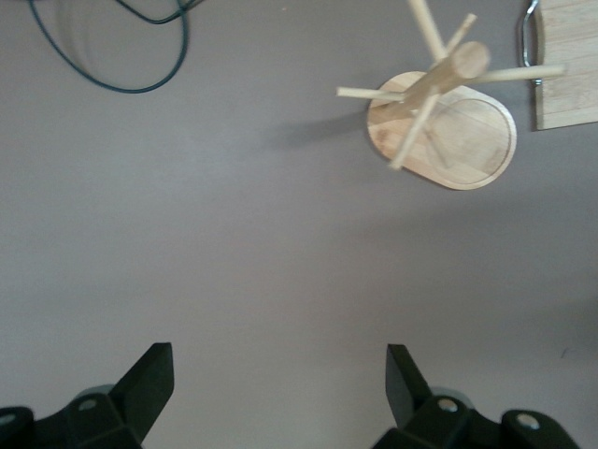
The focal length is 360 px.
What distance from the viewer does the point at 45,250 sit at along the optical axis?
605 millimetres

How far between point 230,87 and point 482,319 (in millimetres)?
537

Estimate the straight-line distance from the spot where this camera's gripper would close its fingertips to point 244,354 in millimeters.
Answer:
489

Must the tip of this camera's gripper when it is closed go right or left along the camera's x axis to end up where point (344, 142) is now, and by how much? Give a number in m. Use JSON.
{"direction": "right", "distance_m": 0.074}

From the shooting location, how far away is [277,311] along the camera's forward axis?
0.60 meters

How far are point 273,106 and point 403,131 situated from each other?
195mm

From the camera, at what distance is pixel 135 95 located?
21.61 inches

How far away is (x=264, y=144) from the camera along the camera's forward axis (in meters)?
0.55

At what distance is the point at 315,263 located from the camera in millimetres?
581

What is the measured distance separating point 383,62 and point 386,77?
0.069ft

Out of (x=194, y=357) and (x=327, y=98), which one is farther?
(x=194, y=357)

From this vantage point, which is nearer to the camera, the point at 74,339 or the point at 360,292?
the point at 360,292

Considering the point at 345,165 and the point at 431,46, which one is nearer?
the point at 431,46

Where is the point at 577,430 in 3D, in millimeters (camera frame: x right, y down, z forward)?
(466, 341, 609)

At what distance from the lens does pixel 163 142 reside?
1.836ft

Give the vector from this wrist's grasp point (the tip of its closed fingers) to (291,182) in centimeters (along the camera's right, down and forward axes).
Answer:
(-0.7, -13.3, 39.6)

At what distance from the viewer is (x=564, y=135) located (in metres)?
0.52

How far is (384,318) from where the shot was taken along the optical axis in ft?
1.94

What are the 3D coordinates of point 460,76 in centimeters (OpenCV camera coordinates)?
(11.1, -10.7, 25.2)

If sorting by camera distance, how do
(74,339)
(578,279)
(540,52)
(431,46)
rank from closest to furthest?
1. (431,46)
2. (540,52)
3. (578,279)
4. (74,339)

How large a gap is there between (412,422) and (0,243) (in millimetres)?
743

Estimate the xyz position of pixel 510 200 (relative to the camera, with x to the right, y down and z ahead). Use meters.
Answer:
(0.316, -0.042, 0.544)

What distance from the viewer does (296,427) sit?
64.1 cm

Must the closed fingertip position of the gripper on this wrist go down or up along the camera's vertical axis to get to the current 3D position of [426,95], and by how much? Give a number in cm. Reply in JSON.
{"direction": "up", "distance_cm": 17.2}

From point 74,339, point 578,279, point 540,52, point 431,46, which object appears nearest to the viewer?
point 431,46

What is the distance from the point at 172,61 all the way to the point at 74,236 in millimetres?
327

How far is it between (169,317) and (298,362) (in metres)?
0.23
